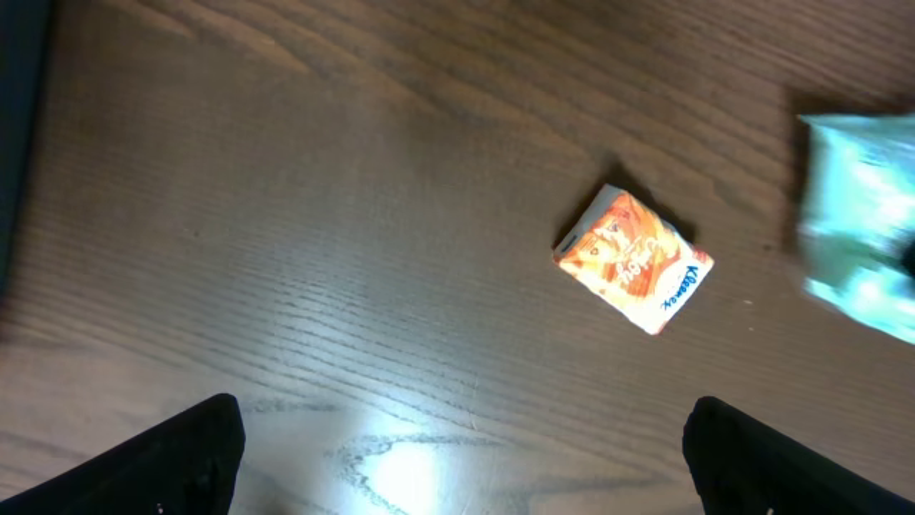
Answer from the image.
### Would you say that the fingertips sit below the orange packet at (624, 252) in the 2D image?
yes

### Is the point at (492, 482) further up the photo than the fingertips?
no

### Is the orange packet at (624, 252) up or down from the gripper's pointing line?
down

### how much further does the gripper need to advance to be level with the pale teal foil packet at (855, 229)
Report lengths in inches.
7 inches

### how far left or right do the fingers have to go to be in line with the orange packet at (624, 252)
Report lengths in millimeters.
right 87 millimeters

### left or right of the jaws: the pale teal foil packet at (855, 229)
right

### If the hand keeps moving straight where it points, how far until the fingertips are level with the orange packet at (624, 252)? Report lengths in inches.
6 inches

